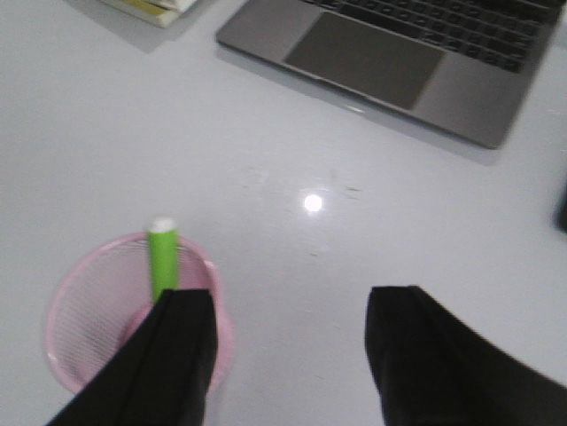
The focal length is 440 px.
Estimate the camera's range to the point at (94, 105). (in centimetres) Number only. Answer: 42.8
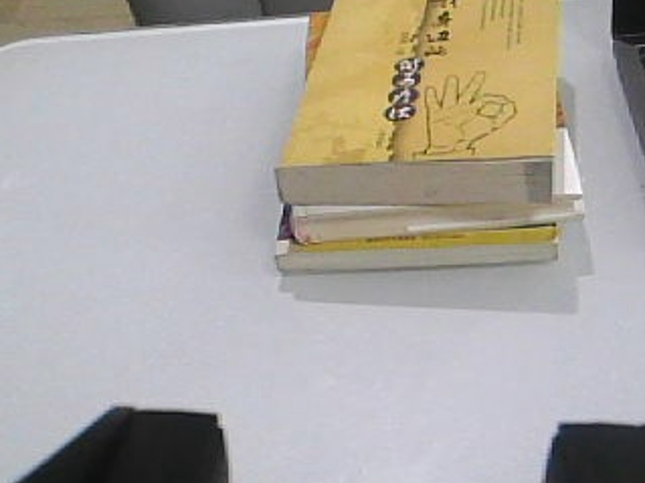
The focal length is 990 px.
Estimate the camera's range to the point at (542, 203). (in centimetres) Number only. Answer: 50.3
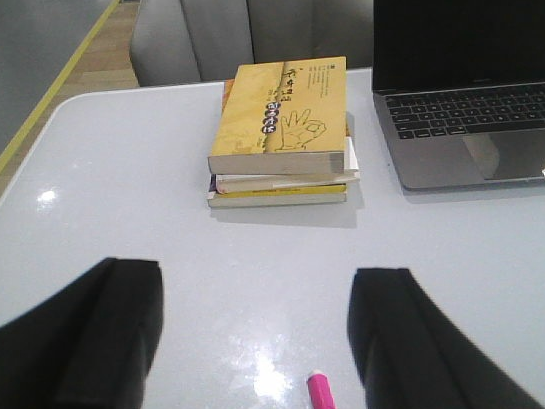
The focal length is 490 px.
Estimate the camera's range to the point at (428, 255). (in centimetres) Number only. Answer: 47.4
